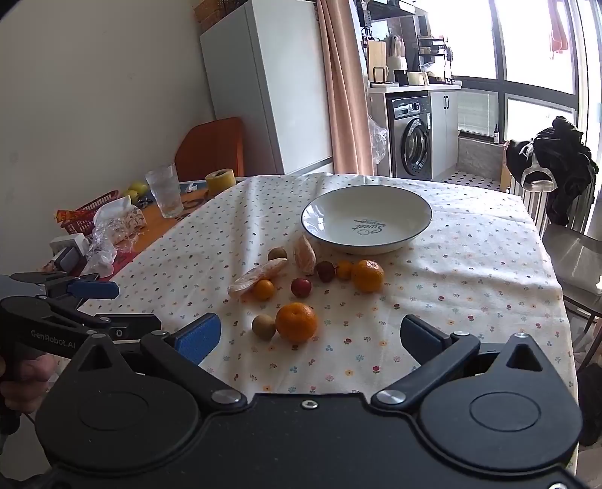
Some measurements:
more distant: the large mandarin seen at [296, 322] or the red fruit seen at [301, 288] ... The red fruit
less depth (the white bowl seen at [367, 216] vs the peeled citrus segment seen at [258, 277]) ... The peeled citrus segment
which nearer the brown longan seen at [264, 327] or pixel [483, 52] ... The brown longan seen at [264, 327]
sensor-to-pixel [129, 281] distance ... 0.428 meters
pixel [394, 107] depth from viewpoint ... 1.598 meters
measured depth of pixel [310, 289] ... 0.339 meters
